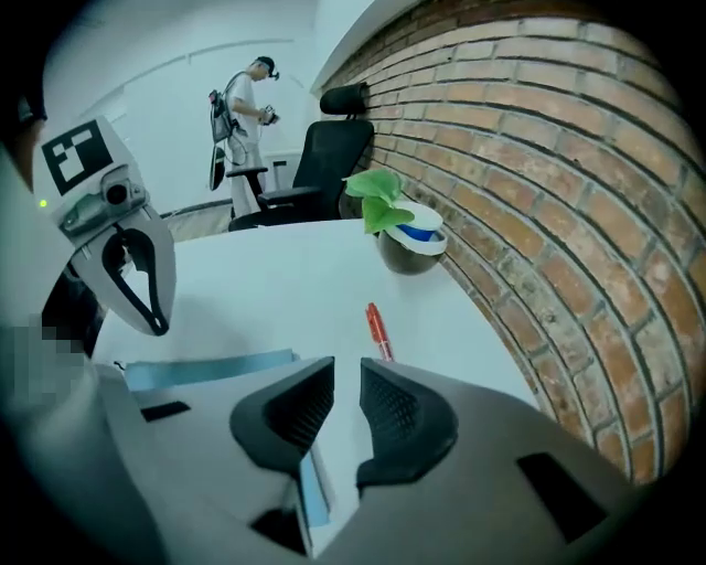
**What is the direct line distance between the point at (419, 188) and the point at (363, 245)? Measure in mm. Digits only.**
312

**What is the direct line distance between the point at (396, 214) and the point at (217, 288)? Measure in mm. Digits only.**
251

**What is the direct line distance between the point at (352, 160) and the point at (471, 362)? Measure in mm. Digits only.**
811

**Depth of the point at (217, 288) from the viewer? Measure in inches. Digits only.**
7.7

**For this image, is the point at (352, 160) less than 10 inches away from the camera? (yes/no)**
No.

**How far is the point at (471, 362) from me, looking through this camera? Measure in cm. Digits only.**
16.0

